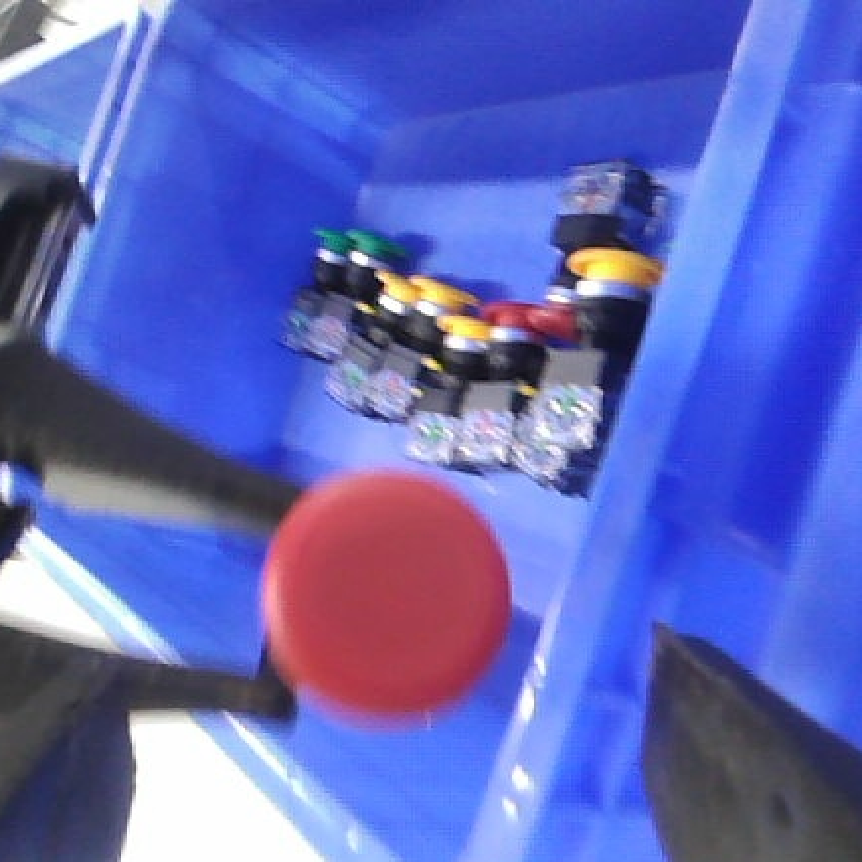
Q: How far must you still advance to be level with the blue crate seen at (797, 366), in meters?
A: About 0.102 meters along the axis.
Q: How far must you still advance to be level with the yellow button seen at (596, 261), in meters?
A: About 0.256 meters along the axis.
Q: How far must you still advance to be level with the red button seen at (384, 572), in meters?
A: About 0.023 meters along the axis.
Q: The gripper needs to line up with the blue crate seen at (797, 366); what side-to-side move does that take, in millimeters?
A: Best guess: 90 millimeters to the right.
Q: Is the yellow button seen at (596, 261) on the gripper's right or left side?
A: Going by the photo, right.
